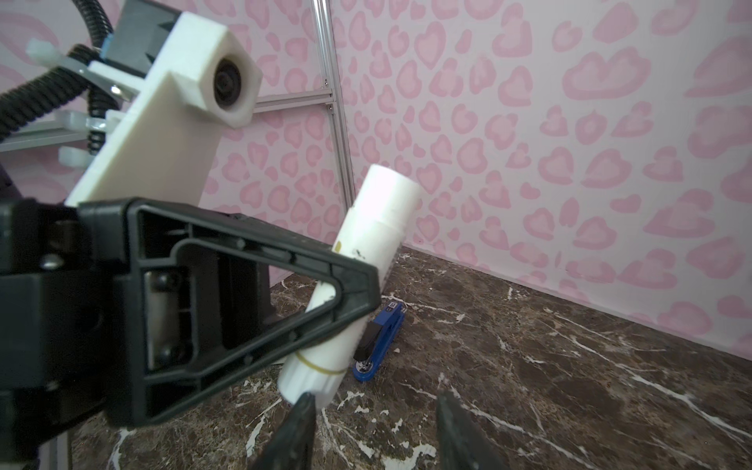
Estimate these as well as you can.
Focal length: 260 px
A robot ignoring depth compares the image sizes of the white tube and the blue stapler. Would it underestimate or overestimate the true size of the white tube relative to the blue stapler? Overestimate.
Dragging both straight at the camera, does the blue stapler reach it before the white tube? No.
